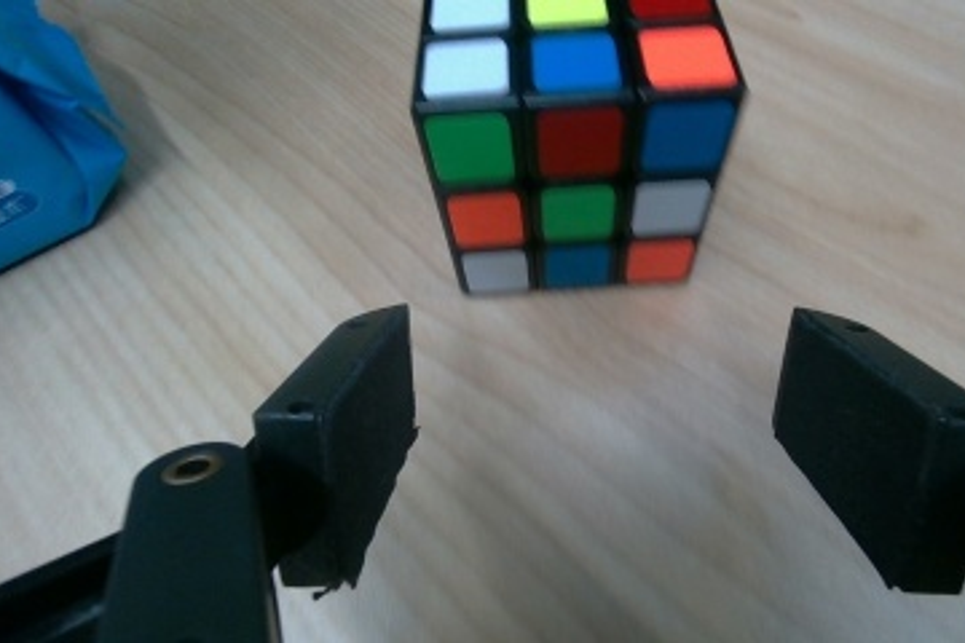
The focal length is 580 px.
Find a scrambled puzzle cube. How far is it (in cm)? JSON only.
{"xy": [580, 92], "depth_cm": 9.4}
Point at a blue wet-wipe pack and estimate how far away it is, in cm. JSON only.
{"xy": [46, 151], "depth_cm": 14.1}
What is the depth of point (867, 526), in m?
0.07
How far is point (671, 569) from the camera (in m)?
0.11
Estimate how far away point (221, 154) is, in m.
0.17
